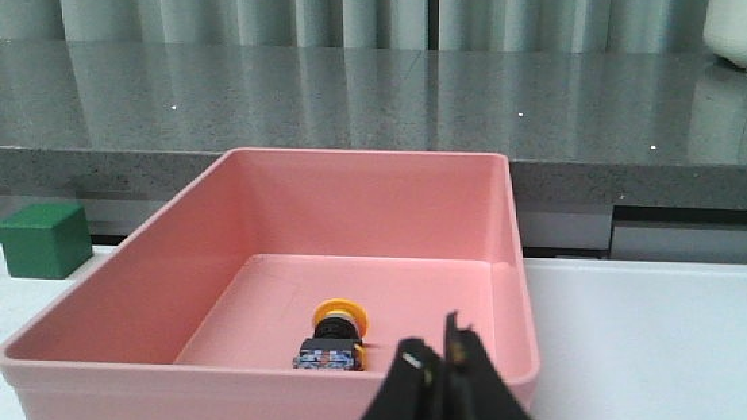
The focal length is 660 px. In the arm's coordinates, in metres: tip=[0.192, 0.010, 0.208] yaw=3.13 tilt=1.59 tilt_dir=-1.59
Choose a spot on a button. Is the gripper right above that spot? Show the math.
Button: at (334, 339)
Spot straight below the gripper: below the picture
Error right in the picture ≈ -0.067 m
Error up in the picture ≈ 0.271 m
Picture right, in the arm's axes = (cos(yaw), sin(yaw)) = (cos(3.13), sin(3.13)) = (-1.000, 0.012)
Picture up, in the arm's axes = (-sin(yaw), cos(yaw)) = (-0.012, -1.000)
Move = error right * picture right + error up * picture up = -0.067 * (-1.000, 0.012) + 0.271 * (-0.012, -1.000) = (0.064, -0.272) m
Goal = tip + move = (0.192, 0.010) + (0.064, -0.272) = (0.256, -0.262) m
Distance to move = sqrt(0.064^2 + (-0.272)^2) = 0.279 m
Lined up (within 0.02 m)? 0.279 >= 0.02, so no
